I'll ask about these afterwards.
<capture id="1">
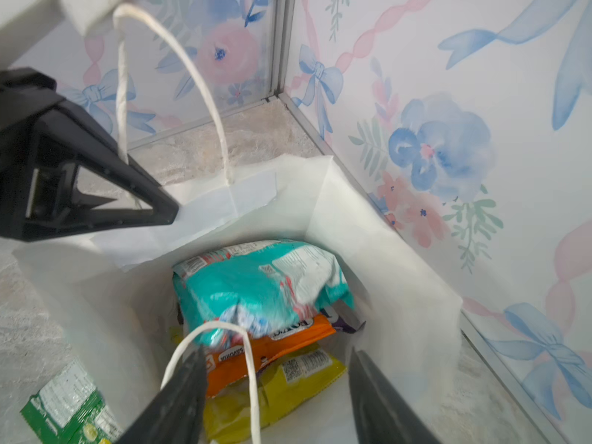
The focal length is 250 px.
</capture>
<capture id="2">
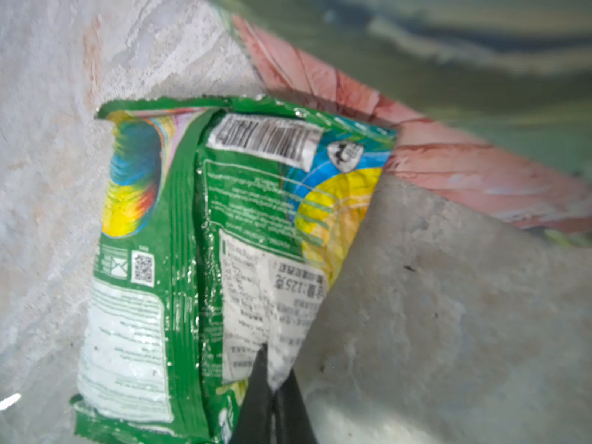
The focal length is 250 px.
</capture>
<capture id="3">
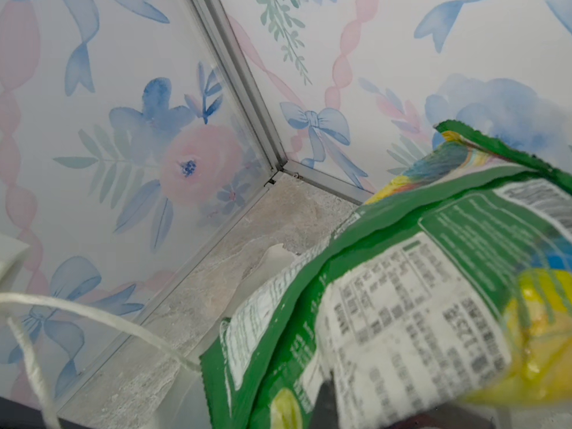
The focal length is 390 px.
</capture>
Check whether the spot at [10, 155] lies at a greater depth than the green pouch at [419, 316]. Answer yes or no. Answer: Yes.
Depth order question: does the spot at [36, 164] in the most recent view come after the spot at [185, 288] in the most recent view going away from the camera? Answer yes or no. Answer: No.
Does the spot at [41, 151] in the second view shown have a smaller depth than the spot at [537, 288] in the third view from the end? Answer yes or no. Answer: Yes.
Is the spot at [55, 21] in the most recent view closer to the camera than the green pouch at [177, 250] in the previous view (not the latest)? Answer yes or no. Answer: No.
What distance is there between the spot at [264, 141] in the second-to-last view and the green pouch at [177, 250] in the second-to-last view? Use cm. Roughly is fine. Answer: Roughly 5 cm.
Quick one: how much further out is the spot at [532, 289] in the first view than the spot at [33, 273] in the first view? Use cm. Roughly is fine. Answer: Roughly 22 cm.
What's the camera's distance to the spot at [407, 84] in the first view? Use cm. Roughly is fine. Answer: Roughly 38 cm.
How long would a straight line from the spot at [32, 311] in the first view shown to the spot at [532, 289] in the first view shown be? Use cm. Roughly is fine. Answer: Roughly 69 cm.
